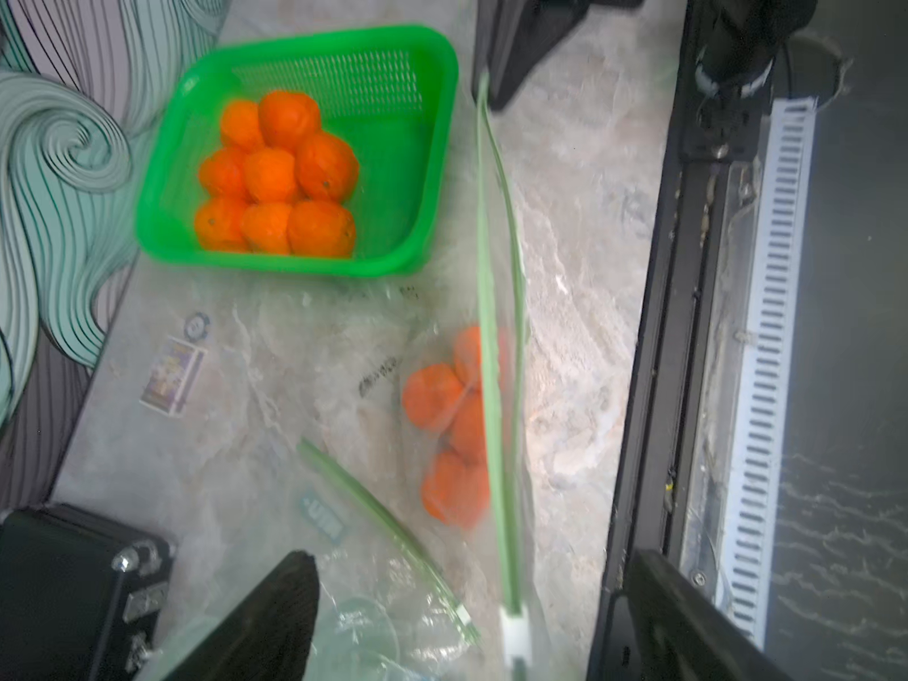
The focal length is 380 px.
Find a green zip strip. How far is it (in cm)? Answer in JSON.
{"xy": [315, 457], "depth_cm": 44.3}
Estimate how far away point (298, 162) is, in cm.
44.8
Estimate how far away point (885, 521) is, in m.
0.32
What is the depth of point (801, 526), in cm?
33.4
